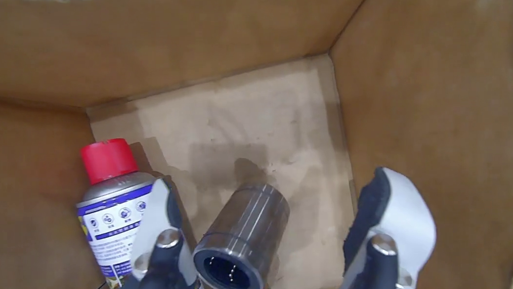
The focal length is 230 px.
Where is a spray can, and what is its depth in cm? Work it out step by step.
Location: (111, 211)
Edges: (108, 284), (120, 138)
Size in the image = √((120 - 108)² + (284 - 138)²) = 146 px
Physical size ≈ 10.4 cm
Distance from the camera = focal length · physical size / size in the image = 230 · 10.4 / 146 = 16.4 cm
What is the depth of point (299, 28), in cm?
13.5
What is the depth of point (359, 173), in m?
0.18
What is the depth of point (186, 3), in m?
0.09
